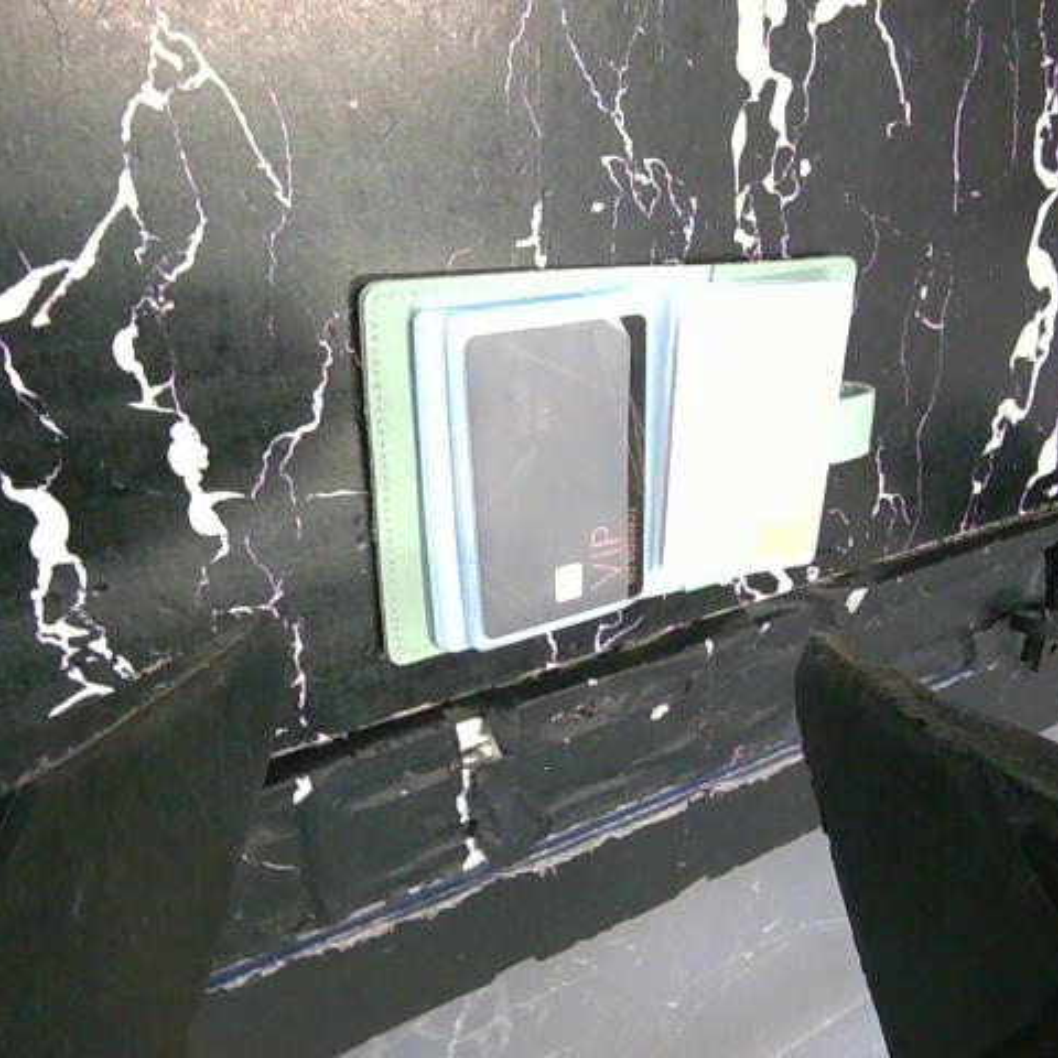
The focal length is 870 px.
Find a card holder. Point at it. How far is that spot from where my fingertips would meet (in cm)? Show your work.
Where the fingertips would meet: pixel (536, 645), depth ≈ 14.9 cm
Card holder: pixel (761, 419), depth ≈ 26.2 cm
Ahead = object depth - fingertip depth = 26.2 - 14.9 = 11.3 cm
Right of the fingertips ≈ 6.7 cm
Down from the fingertips ≈ -5.4 cm
Straight-line distance = sqrt(ahead^2 + right^2 + down^2) = sqrt(11.3^2 + 6.7^2 + (-5.4)^2) = 14.2 cm
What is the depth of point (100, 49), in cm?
16.4
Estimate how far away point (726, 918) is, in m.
0.380
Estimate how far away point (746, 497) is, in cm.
27.1
